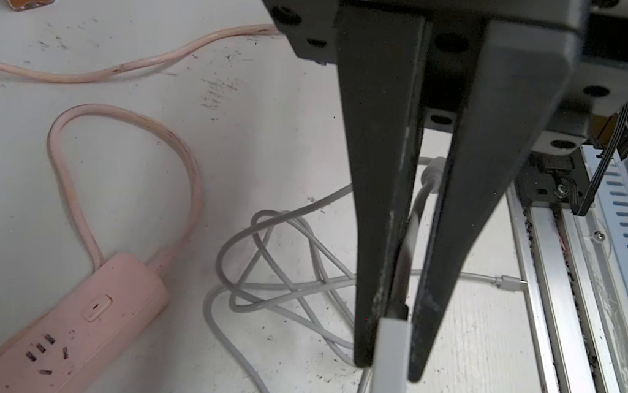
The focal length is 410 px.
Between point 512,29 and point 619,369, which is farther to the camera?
point 619,369

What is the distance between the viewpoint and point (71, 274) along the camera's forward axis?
1.113 feet

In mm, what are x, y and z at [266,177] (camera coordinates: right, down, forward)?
(-39, -15, 384)

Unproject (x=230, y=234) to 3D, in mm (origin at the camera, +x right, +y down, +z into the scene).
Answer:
(-67, 30, 355)

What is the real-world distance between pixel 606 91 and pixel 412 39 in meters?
0.060

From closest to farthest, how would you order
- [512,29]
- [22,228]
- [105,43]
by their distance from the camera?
[512,29] < [22,228] < [105,43]

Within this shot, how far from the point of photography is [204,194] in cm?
37.5

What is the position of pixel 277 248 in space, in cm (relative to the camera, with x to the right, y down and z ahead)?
(-2.7, 4.1, 34.8)

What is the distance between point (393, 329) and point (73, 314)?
0.269 meters

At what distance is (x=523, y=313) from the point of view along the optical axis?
0.313 m

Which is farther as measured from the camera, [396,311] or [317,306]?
[317,306]

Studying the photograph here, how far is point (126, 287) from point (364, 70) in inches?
10.50

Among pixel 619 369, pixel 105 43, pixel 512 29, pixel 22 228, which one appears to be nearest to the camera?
pixel 512 29

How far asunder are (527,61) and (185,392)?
29.2 centimetres

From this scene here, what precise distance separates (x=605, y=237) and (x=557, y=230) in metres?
0.042

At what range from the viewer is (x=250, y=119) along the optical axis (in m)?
0.420

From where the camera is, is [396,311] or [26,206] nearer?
[396,311]

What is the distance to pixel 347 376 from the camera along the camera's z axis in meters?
0.293

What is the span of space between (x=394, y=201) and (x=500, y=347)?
267 mm

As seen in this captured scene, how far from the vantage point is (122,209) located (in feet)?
1.208

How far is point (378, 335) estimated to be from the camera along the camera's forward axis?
94mm

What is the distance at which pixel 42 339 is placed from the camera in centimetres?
28.6

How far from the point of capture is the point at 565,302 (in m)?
0.317
